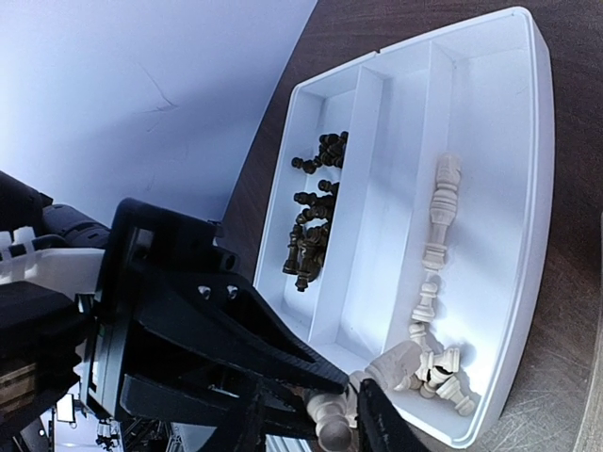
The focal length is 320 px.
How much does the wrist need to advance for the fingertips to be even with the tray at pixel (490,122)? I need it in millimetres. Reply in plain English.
The approach-axis offset between the TCP and the tray at pixel (490,122) is 143 millimetres.
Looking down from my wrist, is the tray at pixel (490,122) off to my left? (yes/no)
No.
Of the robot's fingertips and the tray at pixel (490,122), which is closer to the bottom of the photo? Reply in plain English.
The robot's fingertips are closer to the bottom edge than the tray at pixel (490,122).
